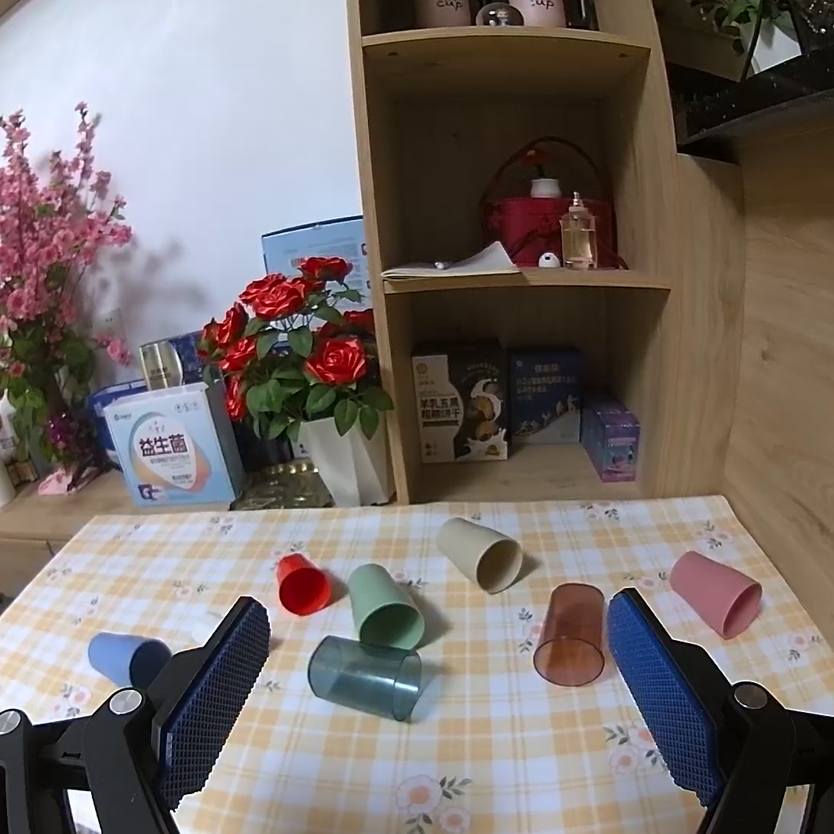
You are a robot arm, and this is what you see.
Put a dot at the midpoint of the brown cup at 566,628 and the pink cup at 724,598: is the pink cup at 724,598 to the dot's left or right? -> right
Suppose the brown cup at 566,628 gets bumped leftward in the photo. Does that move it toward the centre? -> yes
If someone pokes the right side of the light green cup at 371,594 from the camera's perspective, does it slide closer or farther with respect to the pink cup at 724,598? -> farther
